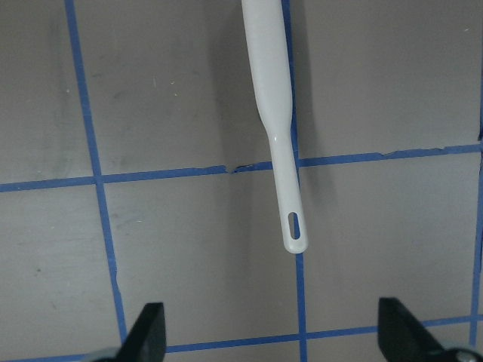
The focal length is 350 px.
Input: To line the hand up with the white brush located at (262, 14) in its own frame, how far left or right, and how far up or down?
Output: 5 millimetres right / 202 millimetres up
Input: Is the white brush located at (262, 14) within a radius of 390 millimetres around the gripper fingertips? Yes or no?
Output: Yes
